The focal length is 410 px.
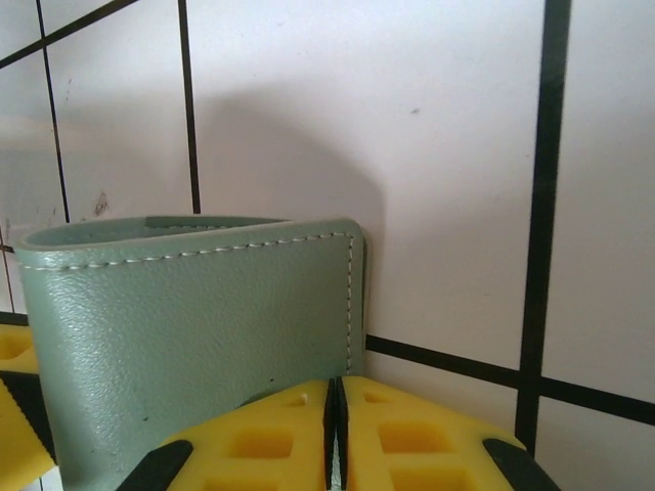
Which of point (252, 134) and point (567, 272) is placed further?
point (252, 134)

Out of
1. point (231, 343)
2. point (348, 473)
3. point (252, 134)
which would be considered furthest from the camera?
point (252, 134)

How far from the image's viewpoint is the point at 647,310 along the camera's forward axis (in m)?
0.065

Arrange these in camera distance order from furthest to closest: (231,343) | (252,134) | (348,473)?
(252,134)
(231,343)
(348,473)

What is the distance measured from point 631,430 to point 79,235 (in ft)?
0.360

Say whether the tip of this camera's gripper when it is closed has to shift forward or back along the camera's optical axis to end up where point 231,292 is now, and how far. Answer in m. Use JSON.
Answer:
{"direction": "back", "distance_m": 0.017}

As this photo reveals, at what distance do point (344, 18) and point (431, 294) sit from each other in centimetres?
6.3

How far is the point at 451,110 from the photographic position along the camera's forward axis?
0.078 meters

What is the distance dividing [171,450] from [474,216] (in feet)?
0.220

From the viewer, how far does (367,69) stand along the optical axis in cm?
8.7

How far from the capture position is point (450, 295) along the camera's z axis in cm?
8.4

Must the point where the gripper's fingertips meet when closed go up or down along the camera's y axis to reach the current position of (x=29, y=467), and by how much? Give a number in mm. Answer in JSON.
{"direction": "down", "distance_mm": 21}

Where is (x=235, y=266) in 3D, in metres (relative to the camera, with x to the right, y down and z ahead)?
(-0.017, 0.003, 0.076)

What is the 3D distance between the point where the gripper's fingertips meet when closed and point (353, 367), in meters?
0.008

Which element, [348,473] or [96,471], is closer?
[348,473]

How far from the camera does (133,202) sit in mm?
152

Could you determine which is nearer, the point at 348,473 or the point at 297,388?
the point at 348,473

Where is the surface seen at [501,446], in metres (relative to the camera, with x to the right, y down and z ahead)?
(0.027, 0.030, 0.061)

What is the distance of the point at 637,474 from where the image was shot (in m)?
0.069

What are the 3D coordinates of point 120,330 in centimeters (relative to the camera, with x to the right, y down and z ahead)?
(-3.6, 1.4, 7.1)

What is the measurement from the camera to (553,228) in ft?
0.233

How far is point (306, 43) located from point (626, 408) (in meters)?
0.098

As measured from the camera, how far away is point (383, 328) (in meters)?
0.095

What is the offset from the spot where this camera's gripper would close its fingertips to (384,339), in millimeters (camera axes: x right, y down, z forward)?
(11, -13, 2)

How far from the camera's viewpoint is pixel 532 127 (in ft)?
0.231

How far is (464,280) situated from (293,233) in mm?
36
